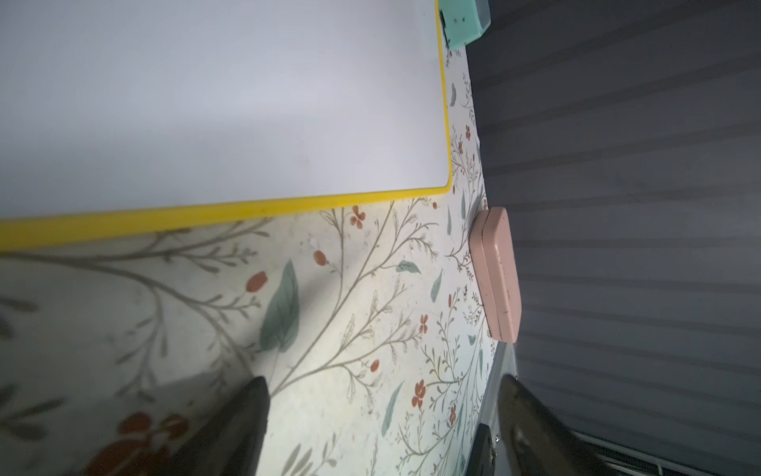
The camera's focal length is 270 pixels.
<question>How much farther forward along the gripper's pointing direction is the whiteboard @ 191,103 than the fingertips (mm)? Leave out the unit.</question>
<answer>28</answer>
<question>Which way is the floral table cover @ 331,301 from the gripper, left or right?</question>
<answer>left</answer>
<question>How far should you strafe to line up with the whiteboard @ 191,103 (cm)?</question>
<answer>left 5.8</answer>
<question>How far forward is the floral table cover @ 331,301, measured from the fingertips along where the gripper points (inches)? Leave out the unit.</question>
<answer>1.5</answer>
